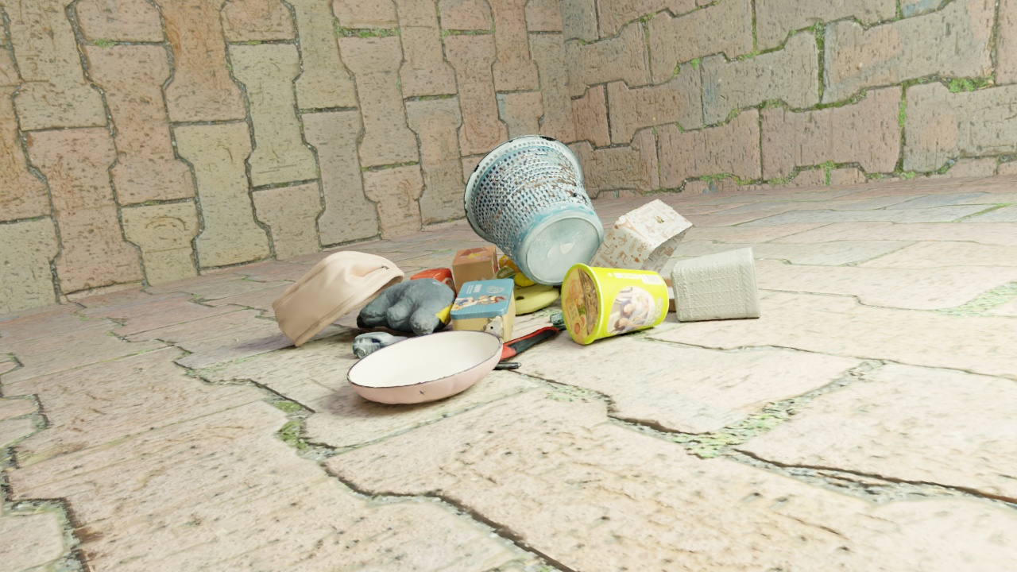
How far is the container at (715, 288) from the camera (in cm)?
105.2
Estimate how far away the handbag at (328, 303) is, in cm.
128.7
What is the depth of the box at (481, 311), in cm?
112.8
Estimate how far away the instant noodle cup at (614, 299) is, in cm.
102.1
